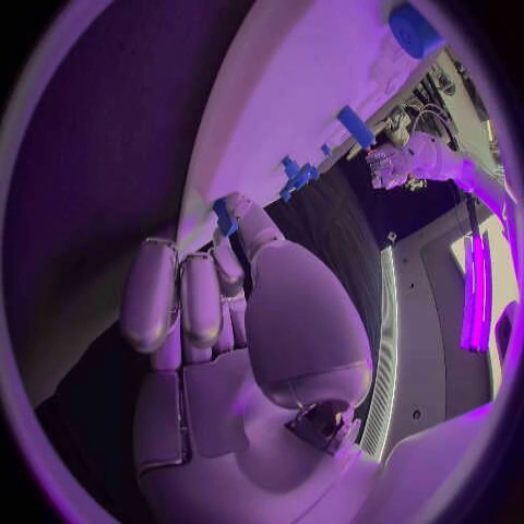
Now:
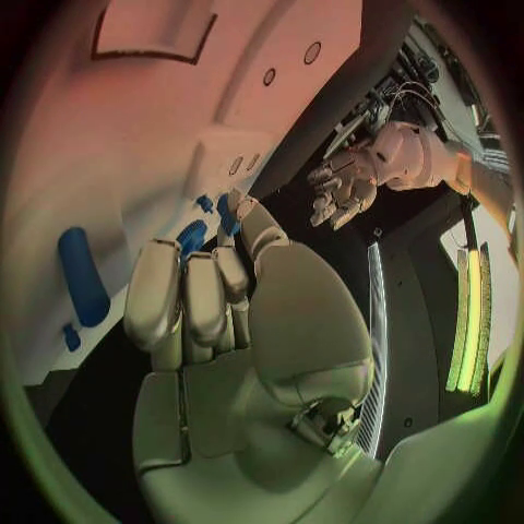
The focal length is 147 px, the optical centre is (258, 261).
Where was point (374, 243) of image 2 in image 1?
[388, 247]
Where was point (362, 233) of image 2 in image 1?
[377, 236]
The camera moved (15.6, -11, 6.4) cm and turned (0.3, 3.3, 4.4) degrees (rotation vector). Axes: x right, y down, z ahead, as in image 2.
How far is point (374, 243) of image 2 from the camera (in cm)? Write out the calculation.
Same point in image 1: (388, 247)
Lens distortion: too large to triangulate
Depth by eye ≈ 221.5 cm
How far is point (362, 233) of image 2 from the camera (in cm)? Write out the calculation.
Same point in image 1: (377, 236)
Lens distortion: too large to triangulate
Depth by eye ≈ 225.8 cm
